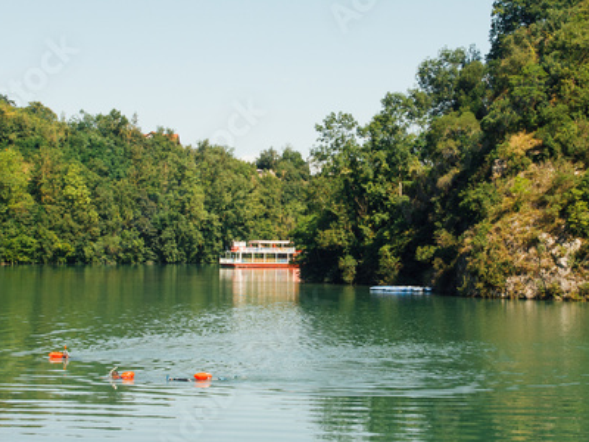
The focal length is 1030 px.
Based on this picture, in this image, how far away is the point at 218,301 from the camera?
76.7 meters

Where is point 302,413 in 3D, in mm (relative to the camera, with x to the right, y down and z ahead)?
(239, 5342, 28810)

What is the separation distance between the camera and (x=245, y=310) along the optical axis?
6748cm

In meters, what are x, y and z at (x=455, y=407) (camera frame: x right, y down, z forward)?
(4.63, 5.32, 29.50)

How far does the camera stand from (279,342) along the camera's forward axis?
47.2 m

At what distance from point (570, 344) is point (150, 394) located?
70.5 feet

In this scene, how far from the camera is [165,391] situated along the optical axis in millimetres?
32383

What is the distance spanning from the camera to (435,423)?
2716 centimetres

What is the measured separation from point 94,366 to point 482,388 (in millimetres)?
14116

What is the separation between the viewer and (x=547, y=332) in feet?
167

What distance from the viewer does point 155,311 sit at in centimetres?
6459

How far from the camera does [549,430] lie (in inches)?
1017

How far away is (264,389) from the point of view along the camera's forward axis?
33137mm

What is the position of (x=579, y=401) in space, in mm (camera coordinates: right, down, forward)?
(8394, 5297, 30236)

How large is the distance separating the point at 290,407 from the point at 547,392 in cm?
823

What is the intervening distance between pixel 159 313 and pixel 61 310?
6053 mm
